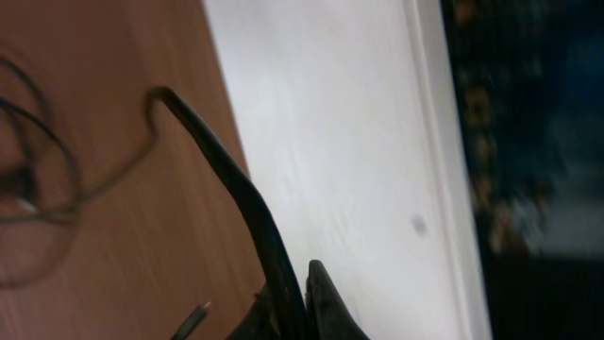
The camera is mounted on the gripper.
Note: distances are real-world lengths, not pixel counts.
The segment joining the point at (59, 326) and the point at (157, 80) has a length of 36.8 cm.
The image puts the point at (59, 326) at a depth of 38.2 cm.
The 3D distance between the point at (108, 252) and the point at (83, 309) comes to 7.5 cm.
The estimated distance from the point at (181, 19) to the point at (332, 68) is 29.6 cm.
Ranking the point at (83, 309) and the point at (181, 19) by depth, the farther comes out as the point at (181, 19).
